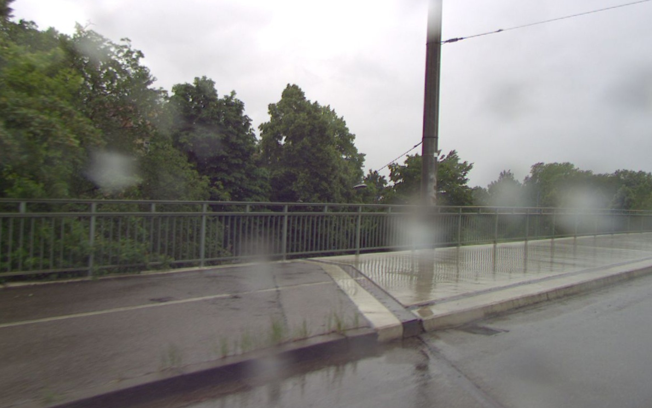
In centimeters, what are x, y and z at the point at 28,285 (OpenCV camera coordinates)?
(-430, 113, 739)

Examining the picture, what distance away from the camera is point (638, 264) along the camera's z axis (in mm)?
13642

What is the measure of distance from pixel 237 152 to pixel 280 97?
12443 mm

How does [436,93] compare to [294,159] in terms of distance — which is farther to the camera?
[294,159]

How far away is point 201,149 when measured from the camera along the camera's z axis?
115ft

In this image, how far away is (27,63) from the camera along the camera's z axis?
29.3ft

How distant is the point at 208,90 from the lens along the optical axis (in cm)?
3678

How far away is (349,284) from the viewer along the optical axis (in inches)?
340

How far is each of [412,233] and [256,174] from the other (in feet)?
77.8

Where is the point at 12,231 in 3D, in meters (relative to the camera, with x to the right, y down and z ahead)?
(-4.75, 0.40, 7.71)

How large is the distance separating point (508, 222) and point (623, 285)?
796 centimetres

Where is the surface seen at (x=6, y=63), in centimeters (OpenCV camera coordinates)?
(-560, -238, 888)

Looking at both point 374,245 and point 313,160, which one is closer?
point 374,245

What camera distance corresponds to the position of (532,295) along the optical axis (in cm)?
904

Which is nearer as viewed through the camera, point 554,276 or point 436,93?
point 554,276

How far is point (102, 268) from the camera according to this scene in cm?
839

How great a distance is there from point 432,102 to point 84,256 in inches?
437

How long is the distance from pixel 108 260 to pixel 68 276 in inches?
27.4

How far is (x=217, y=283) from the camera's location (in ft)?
26.4

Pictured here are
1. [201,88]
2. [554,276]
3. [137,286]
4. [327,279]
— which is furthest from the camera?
[201,88]

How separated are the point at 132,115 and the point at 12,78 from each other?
4998 mm

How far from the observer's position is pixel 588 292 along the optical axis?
1072 centimetres

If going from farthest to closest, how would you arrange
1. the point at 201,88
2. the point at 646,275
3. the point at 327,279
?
the point at 201,88 > the point at 646,275 > the point at 327,279
